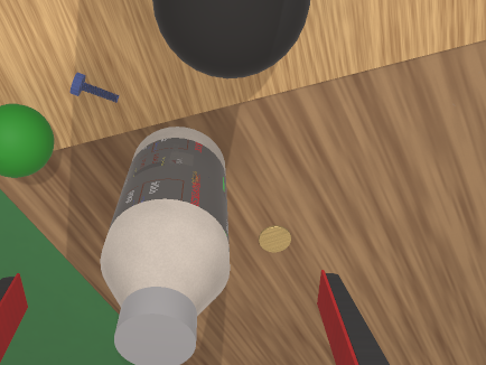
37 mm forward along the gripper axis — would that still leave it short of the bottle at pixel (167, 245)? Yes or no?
Yes
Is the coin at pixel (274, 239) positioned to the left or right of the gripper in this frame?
For alignment with the coin at pixel (274, 239), the direction of travel is right.
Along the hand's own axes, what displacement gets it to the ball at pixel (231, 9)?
In gripper coordinates, the offset from the fingertips to the ball at pixel (231, 9) is 18 mm right, 57 mm up and 82 mm forward.
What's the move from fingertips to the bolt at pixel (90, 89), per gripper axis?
Relative to the gripper's fingertips, the bolt at pixel (90, 89) is positioned 54 mm left, 9 mm up and 145 mm forward.
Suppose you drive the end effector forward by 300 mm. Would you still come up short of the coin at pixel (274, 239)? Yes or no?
No
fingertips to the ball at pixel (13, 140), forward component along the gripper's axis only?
Looking down the gripper's axis, the fingertips are behind the ball at pixel (13, 140) by 118 mm.
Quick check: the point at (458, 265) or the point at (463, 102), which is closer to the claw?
When the point at (458, 265) and the point at (463, 102) are compared by distance to the fingertips, the closer is the point at (463, 102).
